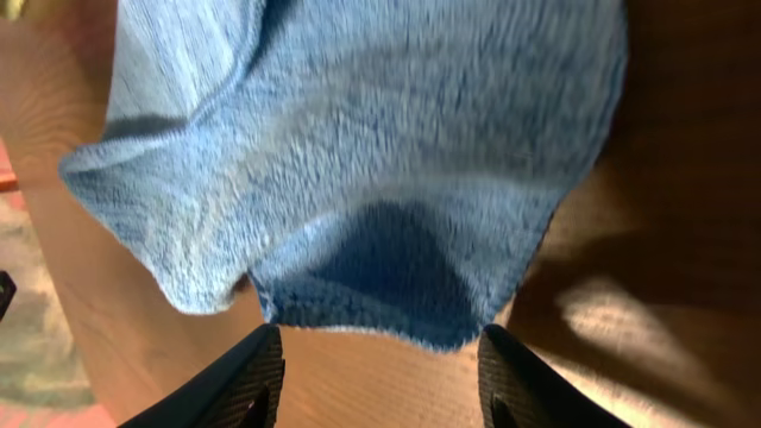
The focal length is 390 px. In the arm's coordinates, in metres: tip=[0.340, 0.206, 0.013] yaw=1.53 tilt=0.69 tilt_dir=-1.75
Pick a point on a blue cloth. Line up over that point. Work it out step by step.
Blue cloth: pixel (347, 149)
Going straight down, the gripper lands at: (410, 326)
Error right in the image ≈ -0.026 m
Error up in the image ≈ 0.045 m
Image right, in the arm's axes = (cos(yaw), sin(yaw)) = (cos(1.53), sin(1.53)) = (0.041, 0.999)
Image up, in the arm's axes = (-sin(yaw), cos(yaw)) = (-0.999, 0.041)
Move = error right * image right + error up * image up = -0.026 * (0.041, 0.999) + 0.045 * (-0.999, 0.041) = (-0.046, -0.024) m
Goal = tip + move = (0.340, 0.206) + (-0.046, -0.024) = (0.294, 0.182) m
Distance to move = sqrt((-0.046)^2 + (-0.024)^2) = 0.052 m
Lined up before the move (within 0.02 m)? 0.052 >= 0.02, so no
